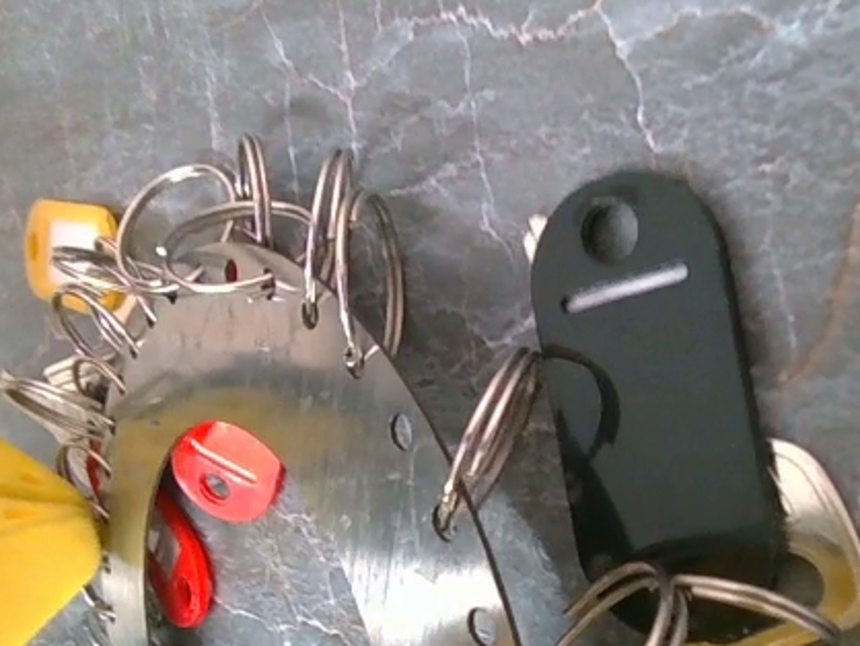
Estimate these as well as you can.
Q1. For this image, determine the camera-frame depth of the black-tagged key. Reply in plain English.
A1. Roughly 82 mm.

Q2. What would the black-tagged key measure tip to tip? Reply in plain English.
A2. I'd put the black-tagged key at 41 mm.

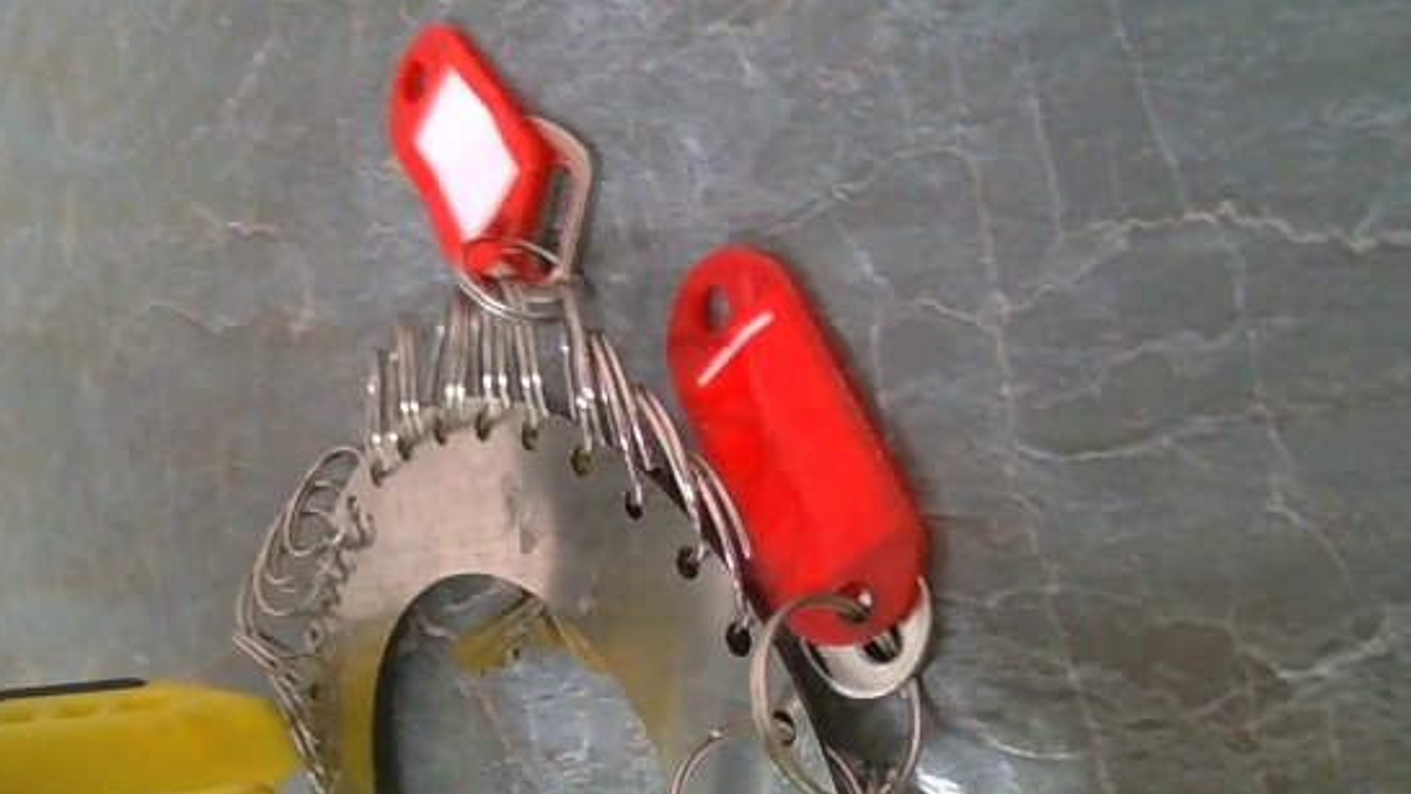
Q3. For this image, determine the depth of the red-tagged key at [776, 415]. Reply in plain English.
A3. Roughly 114 mm.

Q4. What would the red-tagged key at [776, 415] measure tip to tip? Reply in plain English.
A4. I'd put the red-tagged key at [776, 415] at 49 mm.

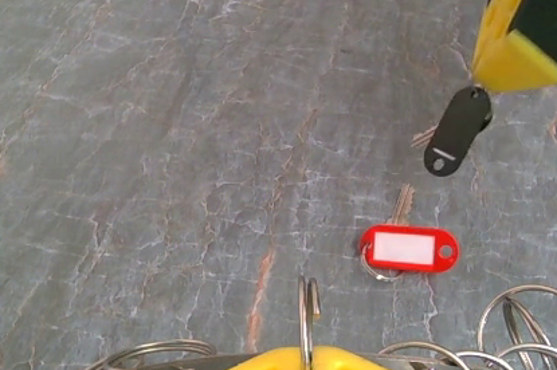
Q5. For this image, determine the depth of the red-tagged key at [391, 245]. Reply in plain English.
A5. Roughly 266 mm.

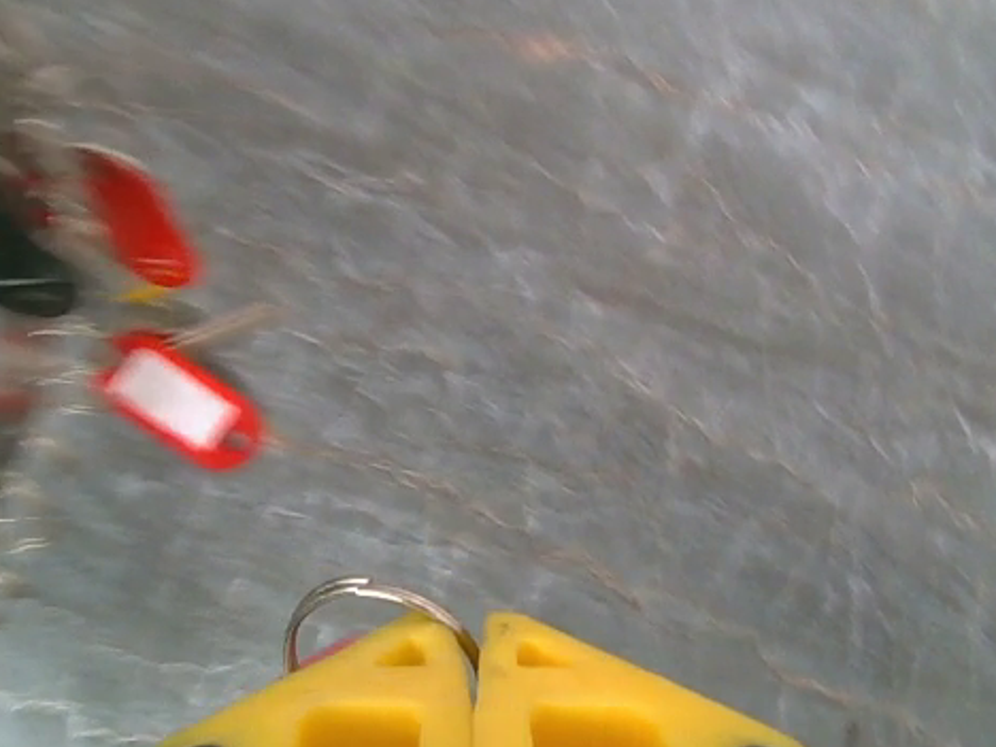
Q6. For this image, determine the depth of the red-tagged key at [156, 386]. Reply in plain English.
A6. Roughly 229 mm.

